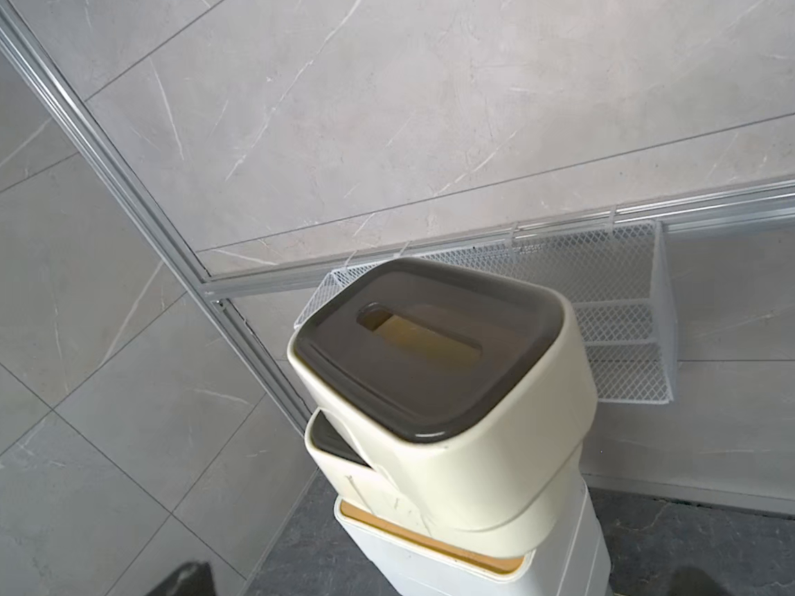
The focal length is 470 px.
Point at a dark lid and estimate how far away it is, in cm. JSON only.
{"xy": [431, 336], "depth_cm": 27.0}
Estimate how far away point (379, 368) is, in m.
0.264
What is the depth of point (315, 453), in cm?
34.6
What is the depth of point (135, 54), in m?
0.589
